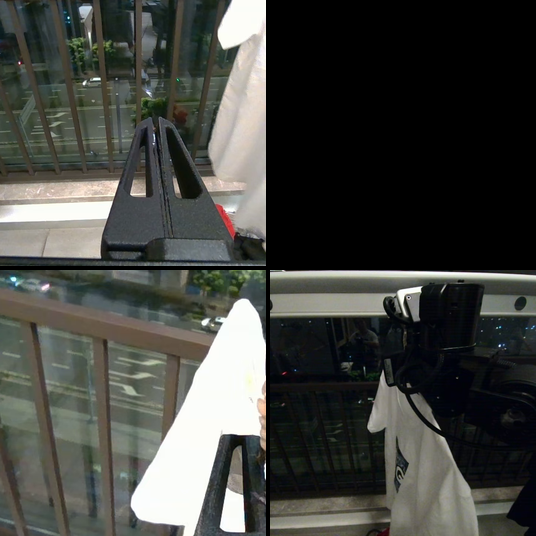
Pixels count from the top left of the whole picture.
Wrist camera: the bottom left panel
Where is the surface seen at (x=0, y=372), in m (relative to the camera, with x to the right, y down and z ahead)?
(-0.254, -0.059, 0.877)

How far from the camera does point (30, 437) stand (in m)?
0.966

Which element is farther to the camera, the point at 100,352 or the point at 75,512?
the point at 75,512

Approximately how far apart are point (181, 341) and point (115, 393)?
0.239 meters

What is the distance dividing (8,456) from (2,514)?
0.907 feet

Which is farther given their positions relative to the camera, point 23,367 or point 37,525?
point 37,525

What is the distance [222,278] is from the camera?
1.959ft

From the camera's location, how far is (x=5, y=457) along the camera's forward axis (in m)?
1.040

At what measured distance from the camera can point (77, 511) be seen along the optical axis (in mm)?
1084

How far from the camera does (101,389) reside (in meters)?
0.788

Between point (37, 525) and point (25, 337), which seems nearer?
point (25, 337)

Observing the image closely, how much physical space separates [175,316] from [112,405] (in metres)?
0.234

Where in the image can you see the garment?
(210,435)

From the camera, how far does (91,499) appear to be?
103.1 centimetres

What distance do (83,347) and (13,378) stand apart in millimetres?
196

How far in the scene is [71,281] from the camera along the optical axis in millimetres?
711

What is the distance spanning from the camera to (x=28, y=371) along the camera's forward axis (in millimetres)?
842

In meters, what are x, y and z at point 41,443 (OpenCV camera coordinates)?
(-0.197, 0.091, 0.959)
